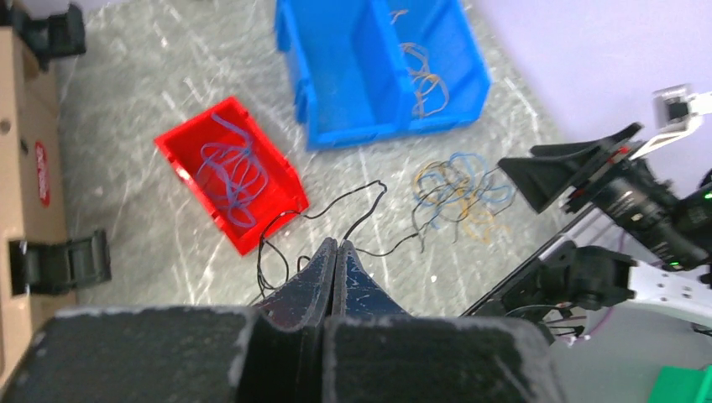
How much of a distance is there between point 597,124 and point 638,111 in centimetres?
7.5

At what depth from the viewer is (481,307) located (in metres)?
0.595

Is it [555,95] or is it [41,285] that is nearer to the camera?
[41,285]

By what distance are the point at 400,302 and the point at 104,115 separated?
51.2 centimetres

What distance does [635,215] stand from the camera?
36.6 centimetres

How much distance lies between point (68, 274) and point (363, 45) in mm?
520

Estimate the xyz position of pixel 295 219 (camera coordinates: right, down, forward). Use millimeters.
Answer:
(-89, 24, 549)

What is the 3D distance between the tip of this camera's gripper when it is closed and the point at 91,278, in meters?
0.318

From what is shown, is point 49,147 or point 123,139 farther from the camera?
point 123,139

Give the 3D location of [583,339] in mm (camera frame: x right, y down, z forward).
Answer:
(397, 235, 622)

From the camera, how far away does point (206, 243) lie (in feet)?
1.659

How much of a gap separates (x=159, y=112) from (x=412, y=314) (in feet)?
1.603

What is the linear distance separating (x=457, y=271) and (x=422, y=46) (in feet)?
1.400

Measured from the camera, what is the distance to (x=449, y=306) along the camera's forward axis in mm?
581

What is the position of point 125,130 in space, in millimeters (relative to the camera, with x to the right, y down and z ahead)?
(-329, -105, 515)

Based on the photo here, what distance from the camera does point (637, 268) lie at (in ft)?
1.647

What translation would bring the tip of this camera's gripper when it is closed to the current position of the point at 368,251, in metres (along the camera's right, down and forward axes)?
(0.027, 0.057, 0.418)

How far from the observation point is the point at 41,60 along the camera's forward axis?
15.47 inches

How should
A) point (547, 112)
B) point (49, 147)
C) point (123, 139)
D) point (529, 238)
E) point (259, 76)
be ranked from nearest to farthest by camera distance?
point (49, 147), point (123, 139), point (259, 76), point (529, 238), point (547, 112)

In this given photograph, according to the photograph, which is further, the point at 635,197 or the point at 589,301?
the point at 589,301

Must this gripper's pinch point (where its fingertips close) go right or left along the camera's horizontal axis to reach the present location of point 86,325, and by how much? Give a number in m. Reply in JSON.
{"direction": "left", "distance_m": 0.019}

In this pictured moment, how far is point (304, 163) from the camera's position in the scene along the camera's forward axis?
57.6 centimetres

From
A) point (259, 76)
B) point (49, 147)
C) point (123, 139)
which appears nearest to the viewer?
point (49, 147)

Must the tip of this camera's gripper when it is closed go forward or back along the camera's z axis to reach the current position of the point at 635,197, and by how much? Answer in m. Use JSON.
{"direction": "forward", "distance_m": 0.214}

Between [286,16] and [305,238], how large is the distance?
0.319 m

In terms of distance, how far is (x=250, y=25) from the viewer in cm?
61.4

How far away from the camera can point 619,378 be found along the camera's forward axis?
62.9cm
